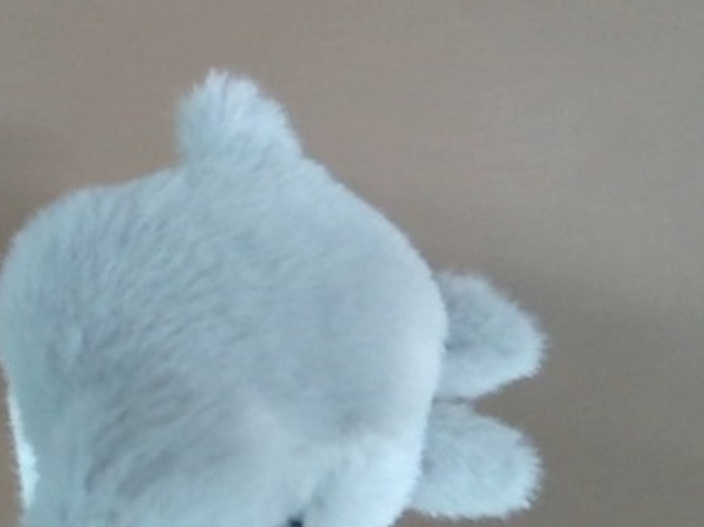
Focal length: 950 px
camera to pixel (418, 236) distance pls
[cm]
33 centimetres.
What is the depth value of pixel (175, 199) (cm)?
Roughly 14 centimetres.
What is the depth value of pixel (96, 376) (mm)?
Approximately 126 millimetres.
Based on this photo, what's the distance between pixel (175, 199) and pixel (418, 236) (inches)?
I'd say 8 inches.
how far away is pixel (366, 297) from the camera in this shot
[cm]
The camera is 15 centimetres from pixel (366, 297).
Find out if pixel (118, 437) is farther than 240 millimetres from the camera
No.
